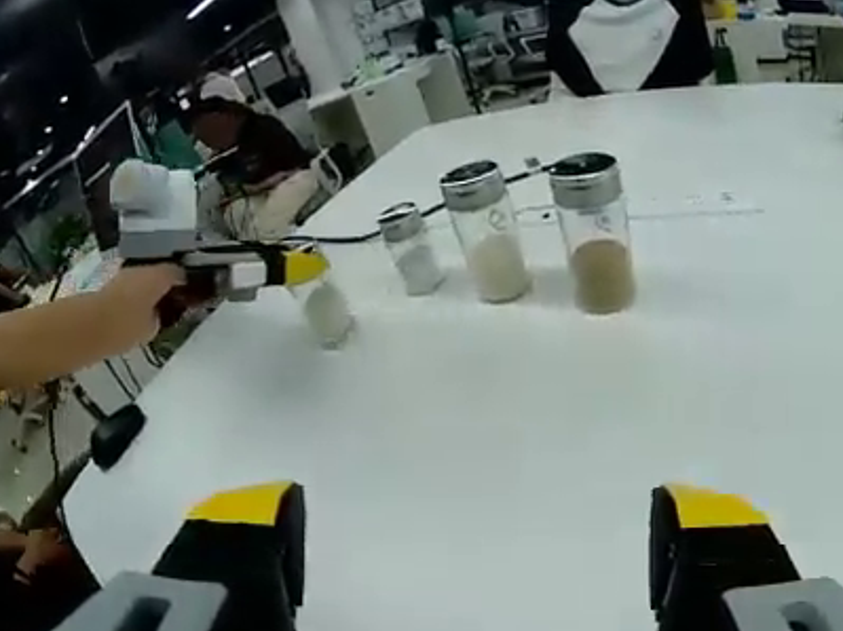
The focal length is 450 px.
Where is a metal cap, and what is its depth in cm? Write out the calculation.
Pixel: (588, 180)
Endpoints: (550, 180), (620, 180)
Span in the image = 620 - 550 = 70 px
True span ≈ 5.1 cm
Distance = focal length · true span / span in the image = 450 · 5.1 / 70 = 32.8 cm
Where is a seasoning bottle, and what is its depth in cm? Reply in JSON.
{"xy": [474, 190], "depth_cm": 35.5}
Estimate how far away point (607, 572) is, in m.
0.193
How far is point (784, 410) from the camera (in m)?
0.229
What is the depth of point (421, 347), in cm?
39.8
